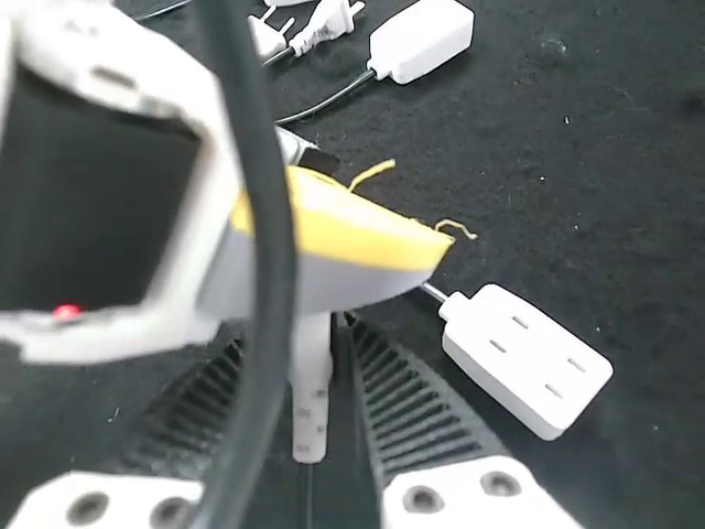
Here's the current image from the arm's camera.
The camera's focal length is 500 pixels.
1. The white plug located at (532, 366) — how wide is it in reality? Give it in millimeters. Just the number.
32
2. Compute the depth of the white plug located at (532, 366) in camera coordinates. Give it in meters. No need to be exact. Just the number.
0.16
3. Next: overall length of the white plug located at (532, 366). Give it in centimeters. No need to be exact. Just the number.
6
